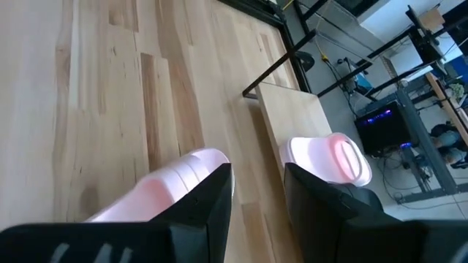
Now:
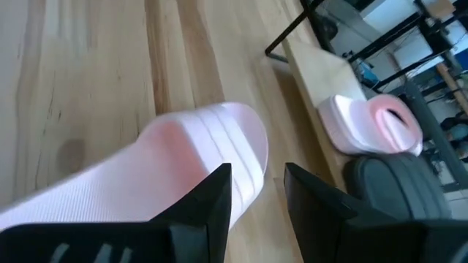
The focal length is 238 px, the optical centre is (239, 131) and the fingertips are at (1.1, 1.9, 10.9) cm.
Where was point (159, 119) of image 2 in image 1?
[147, 177]
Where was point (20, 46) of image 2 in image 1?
[53, 121]
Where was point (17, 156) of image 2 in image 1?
[54, 204]
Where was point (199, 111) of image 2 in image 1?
[176, 165]
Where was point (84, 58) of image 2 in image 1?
[96, 123]
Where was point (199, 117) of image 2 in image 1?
[176, 171]
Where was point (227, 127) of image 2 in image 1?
[198, 175]
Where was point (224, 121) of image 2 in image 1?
[196, 170]
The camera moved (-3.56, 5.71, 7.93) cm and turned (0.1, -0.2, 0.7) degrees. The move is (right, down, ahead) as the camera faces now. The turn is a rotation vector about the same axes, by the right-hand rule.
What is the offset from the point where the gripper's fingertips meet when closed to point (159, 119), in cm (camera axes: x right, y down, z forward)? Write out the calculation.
Same point in image 1: (147, 177)
Lens distortion: small
Without the rotation = (147, 177) rotated by (-0.1, 0.2, -0.7) degrees = (148, 178)
Parallax in y = 178 - 119 = 59 px
Pixels from centre = 178 - 131 = 47 px
Depth = (focal length * move down - pixels from centre * move ahead) / parallax = (238 * 5.71 - 47 * 7.93) / 59 = (1358.98 - 372.71) / 59 = 986.27 / 59 = 16.7 cm
Right of the camera = (x - centre x) * depth / focal length = (159 - 239) * 16.7 / 238 = -5.6 cm
Down from the camera = (y - centre y) * depth / focal length = (119 - 131) * 16.7 / 238 = -0.8 cm
Offset = (right, down, depth) - fingertips = (-5.6, -0.8, 16.7) - (1.1, 1.9, 10.9) = (-6.7, -2.7, 5.8) cm
Would the fingertips close on that exact spot? no
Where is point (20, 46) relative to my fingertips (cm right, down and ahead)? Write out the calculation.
Same point in image 1: (53, 121)
Lens distortion: small
Without the rotation = (53, 121) rotated by (-0.1, 0.2, -0.7) degrees = (54, 124)
Parallax in y = 124 - 46 = 78 px
Pixels from centre = 124 - 131 = -7 px
Depth = (focal length * move down - pixels from centre * move ahead) / parallax = (238 * 5.71 - (-7) * 7.93) / 78 = (1358.98 - (-55.51)) / 78 = 1414.49 / 78 = 18.1 cm
Right of the camera ≈ -16.9 cm
Down from the camera ≈ -6.6 cm
Offset = (right, down, depth) - fingertips = (-16.9, -6.6, 18.1) - (1.1, 1.9, 10.9) = (-18.0, -8.5, 7.2) cm
Would the fingertips close on that exact spot? no
